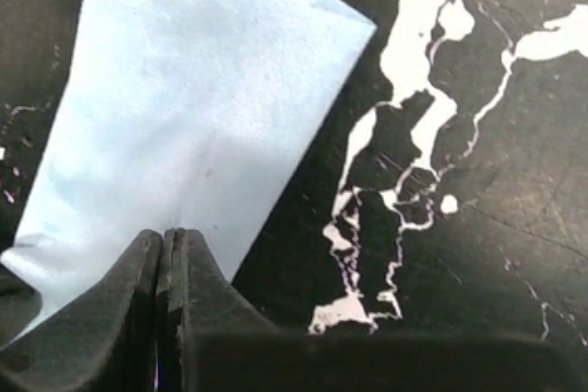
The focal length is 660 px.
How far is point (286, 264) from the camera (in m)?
0.172
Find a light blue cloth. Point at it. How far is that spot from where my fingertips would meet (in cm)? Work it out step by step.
Where the fingertips would meet: pixel (163, 241), depth: about 14.9 cm
Light blue cloth: pixel (215, 60), depth: about 15.8 cm
Ahead = object depth - fingertip depth = 15.8 - 14.9 = 0.9 cm
Right of the fingertips: about 1.2 cm
Down from the fingertips: about -4.3 cm
Total distance = sqrt(ahead^2 + right^2 + down^2) = sqrt(0.9^2 + 1.2^2 + (-4.3)^2) = 4.6 cm
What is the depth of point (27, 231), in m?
0.185
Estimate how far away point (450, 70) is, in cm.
14.8
